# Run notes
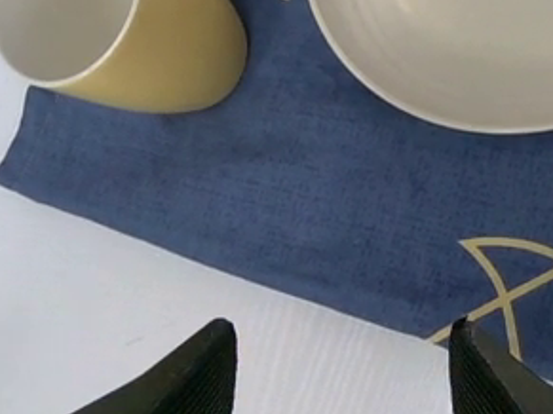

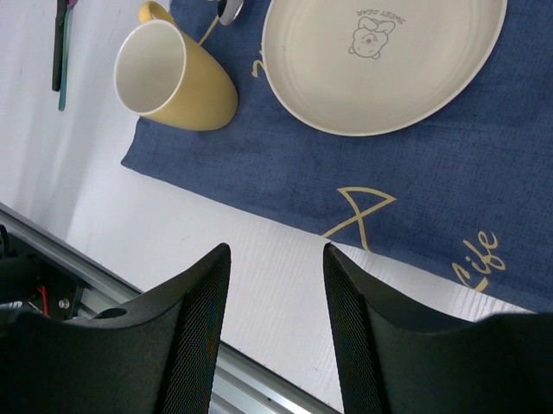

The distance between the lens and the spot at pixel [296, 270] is 0.327 m.
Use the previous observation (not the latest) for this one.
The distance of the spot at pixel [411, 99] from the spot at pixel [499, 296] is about 0.091 m.
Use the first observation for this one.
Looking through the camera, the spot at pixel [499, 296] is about 0.304 m away.
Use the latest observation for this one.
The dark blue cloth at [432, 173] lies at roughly 0.274 m from the camera.
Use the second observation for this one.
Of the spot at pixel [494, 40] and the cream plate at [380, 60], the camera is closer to the spot at pixel [494, 40].
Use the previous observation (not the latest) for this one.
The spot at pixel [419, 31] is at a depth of 0.334 m.
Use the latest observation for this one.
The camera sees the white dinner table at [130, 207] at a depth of 0.422 m.
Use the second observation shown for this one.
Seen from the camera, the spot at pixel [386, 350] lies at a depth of 0.063 m.
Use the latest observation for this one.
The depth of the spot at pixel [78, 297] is 0.447 m.
